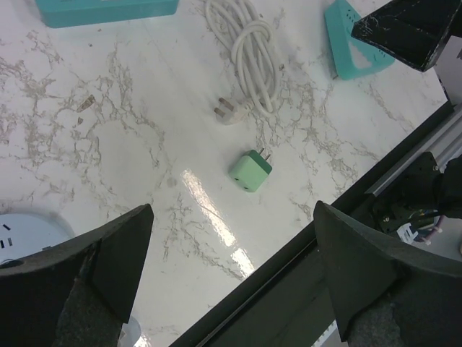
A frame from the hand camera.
Depth-wise, along the approach, the teal power strip at (60, 14) lies in front of the fingers by 24.4 centimetres.
To be in line with the white plug at (234, 111), the fingertips should slide 0.2 centimetres right.
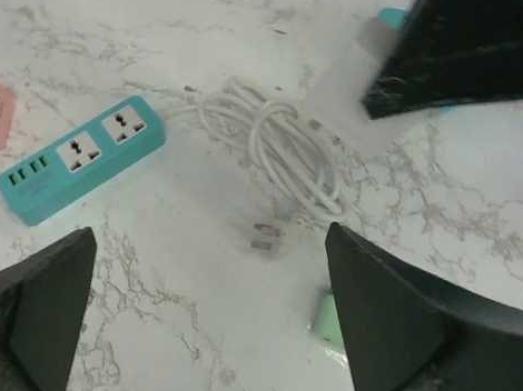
Depth-wise, along the approach, the teal power strip at (53, 177) lies in front of the fingers by 17.6 centimetres.
To be in line with the teal power strip at (53, 177), the fingertips should slide 14.4 centimetres left.
